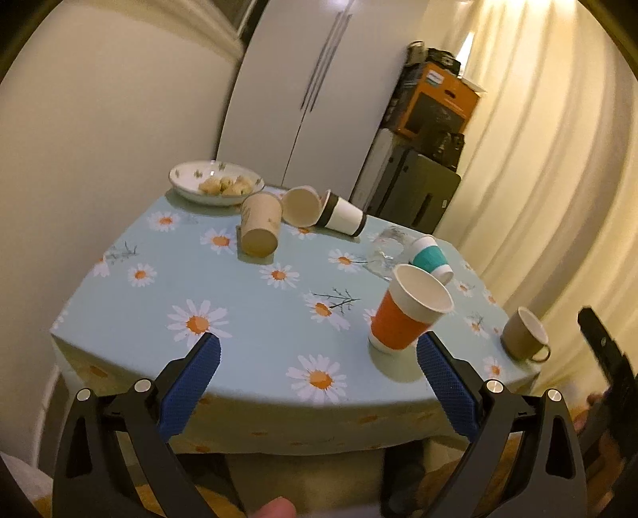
Prompt: Of the cream cup at column 301, row 205 and the daisy tablecloth at column 239, row 311, is the latter farther from the camera? (Y/N)
Response: N

Prompt: The teal cup at column 431, row 261 — depth? Measure in mm.
Response: approximately 426 millimetres

Prompt: Would the spot at column 488, row 205 be more than 400 millimetres from the camera in this shot? (Y/N)
Response: Y

Prompt: what is distance of the tan cup at column 259, row 227 to the camera
Measure in mm.
Response: approximately 312 millimetres

Prompt: What's the camera depth reading for the brown mug at column 522, row 335? Measure in mm.
Response: approximately 317 millimetres

Prompt: Give me the depth of the orange paper cup at column 407, row 315. Measure in mm.
Response: approximately 235 millimetres

